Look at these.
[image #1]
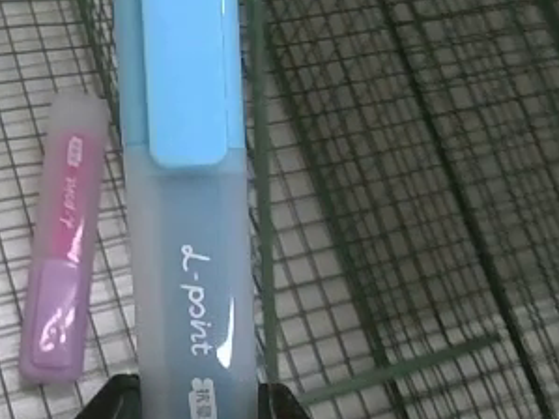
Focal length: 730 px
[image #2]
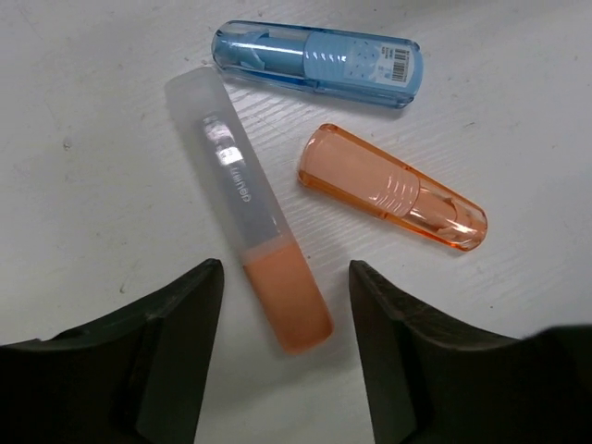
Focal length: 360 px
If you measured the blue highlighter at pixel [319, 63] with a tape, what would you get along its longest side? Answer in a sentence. The length of the blue highlighter at pixel [319, 63] is about 0.085 meters.
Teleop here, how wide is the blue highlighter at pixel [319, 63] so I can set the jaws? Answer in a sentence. The blue highlighter at pixel [319, 63] has a width of 0.025 meters.
